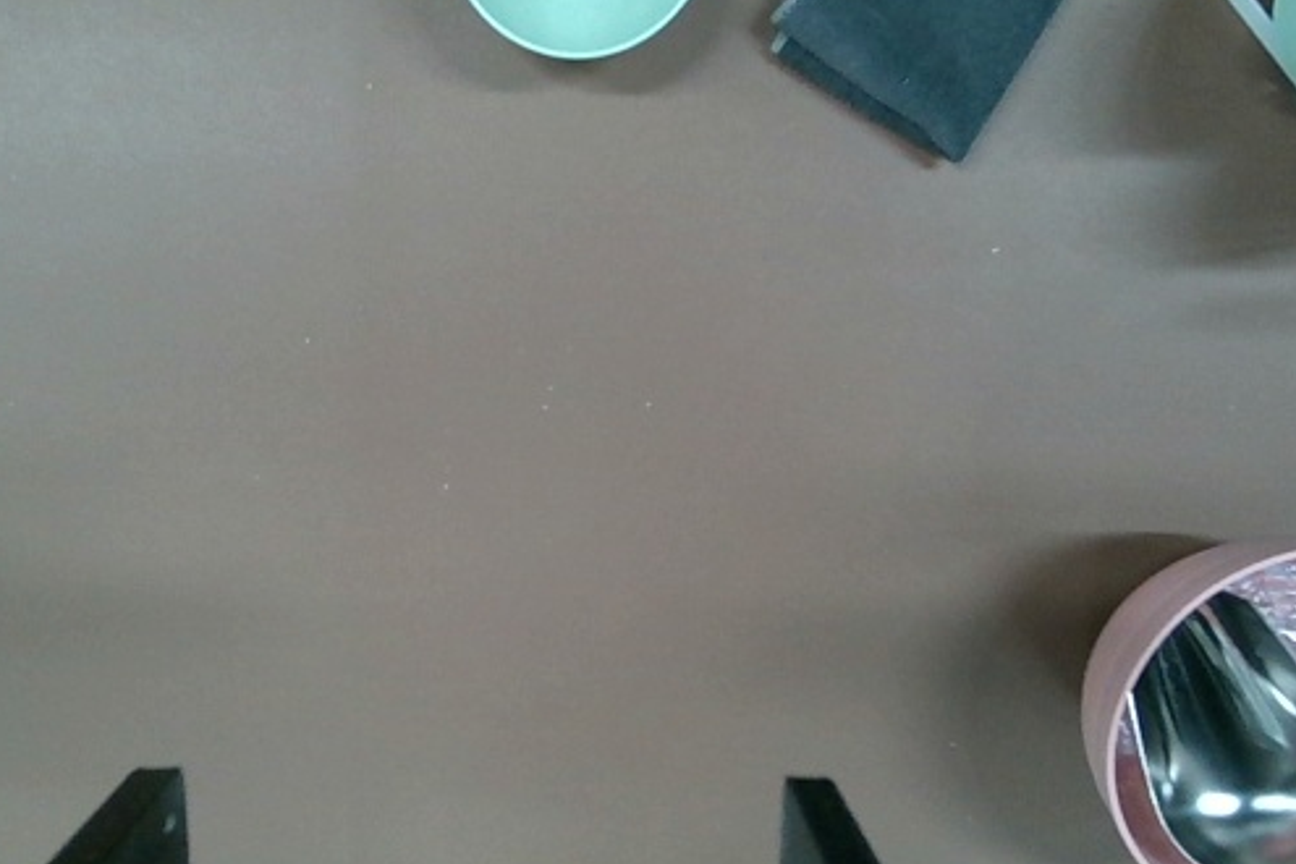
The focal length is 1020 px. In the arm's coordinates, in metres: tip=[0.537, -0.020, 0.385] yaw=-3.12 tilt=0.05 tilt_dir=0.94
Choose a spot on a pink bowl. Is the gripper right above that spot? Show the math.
Pink bowl: at (1176, 590)
Where the gripper would land: (555, 427)
Offset right in the picture ~ 0.302 m
Offset up in the picture ~ -0.073 m
Picture right, in the arm's axes = (cos(yaw), sin(yaw)) = (cos(-3.12), sin(-3.12)) = (-1.000, -0.022)
Picture up, in the arm's axes = (-sin(yaw), cos(yaw)) = (0.022, -1.000)
Move = offset right * picture right + offset up * picture up = 0.302 * (-1.000, -0.022) + (-0.073) * (0.022, -1.000) = (-0.304, 0.066) m
Target = tip + move = (0.537, -0.020) + (-0.304, 0.066) = (0.233, 0.046) m
Length of the move = sqrt((-0.304)**2 + 0.066**2) = 0.311 m
Lined up (within 0.02 m)? 0.311 >= 0.02, so no
